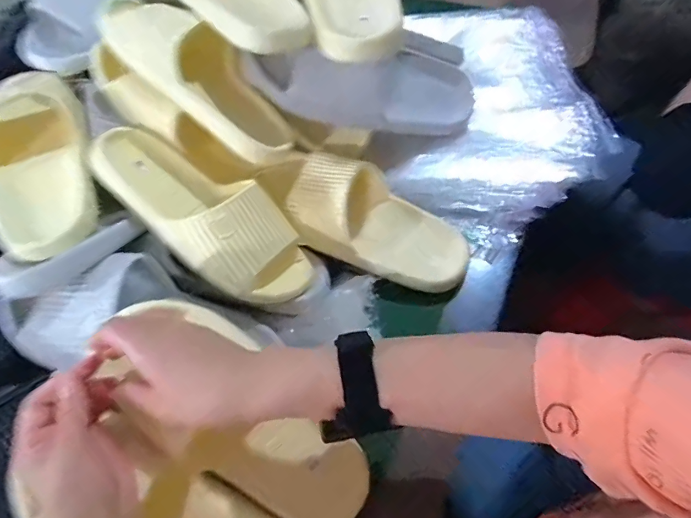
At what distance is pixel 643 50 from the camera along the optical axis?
665 millimetres

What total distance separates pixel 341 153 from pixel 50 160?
310 millimetres

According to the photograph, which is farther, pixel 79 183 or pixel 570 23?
pixel 570 23

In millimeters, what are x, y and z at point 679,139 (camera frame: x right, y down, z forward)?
(391, -140, 513)

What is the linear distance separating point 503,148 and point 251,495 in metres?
0.461

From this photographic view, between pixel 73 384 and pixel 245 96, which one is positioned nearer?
pixel 73 384

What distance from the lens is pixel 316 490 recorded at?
375mm

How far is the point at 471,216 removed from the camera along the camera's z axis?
50.9cm

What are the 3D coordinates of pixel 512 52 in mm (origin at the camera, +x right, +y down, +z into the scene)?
(233, -288, 610)

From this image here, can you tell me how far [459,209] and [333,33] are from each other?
0.236 m

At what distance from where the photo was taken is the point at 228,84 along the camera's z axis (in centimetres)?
45.4

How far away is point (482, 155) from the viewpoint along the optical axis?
0.544 meters

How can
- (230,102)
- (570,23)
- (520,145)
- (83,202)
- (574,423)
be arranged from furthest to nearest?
(570,23) → (520,145) → (230,102) → (83,202) → (574,423)

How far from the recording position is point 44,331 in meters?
0.405

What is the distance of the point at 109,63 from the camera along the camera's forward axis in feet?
1.515

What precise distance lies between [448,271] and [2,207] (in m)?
0.442

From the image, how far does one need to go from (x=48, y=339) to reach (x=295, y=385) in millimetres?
275

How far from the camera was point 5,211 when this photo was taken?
0.402 meters

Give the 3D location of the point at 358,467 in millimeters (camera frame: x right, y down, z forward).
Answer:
(12, 186, 390)

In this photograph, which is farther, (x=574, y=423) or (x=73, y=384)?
(x=73, y=384)

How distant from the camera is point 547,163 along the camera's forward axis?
1.712ft

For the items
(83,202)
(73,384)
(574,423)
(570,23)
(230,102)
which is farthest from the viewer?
(570,23)

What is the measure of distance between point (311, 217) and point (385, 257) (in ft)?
0.299
